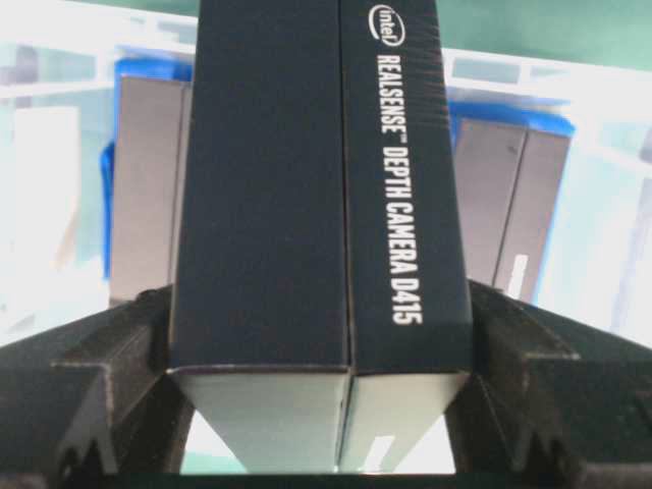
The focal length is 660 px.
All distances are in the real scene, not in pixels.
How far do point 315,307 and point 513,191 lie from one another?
236mm

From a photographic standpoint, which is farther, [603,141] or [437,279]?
[603,141]

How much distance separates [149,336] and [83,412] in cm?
2.4

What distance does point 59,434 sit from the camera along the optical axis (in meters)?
0.077

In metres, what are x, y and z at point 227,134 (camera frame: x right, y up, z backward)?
(-0.016, 0.020, -0.110)

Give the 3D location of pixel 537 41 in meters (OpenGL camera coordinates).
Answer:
(0.130, 0.129, -0.399)

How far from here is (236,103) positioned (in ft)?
0.370

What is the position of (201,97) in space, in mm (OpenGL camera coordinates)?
(-21, 27, -112)

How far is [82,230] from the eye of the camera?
38.6cm

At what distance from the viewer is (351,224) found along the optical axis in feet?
0.343

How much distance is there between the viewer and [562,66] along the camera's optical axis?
0.864 ft

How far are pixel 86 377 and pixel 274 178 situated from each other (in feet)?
0.139

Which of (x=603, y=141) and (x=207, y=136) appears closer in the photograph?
(x=207, y=136)

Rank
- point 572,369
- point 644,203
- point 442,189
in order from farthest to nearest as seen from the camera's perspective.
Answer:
point 644,203
point 442,189
point 572,369

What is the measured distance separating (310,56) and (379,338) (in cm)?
5.4

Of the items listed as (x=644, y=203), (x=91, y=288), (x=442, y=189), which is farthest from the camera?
(x=91, y=288)

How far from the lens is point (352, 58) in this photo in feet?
0.390

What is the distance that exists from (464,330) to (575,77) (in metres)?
0.209

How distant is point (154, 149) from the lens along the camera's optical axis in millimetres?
322

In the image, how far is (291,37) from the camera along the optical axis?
12.1cm

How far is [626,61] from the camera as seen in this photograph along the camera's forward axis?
1.322ft

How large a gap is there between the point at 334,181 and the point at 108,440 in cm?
5.2
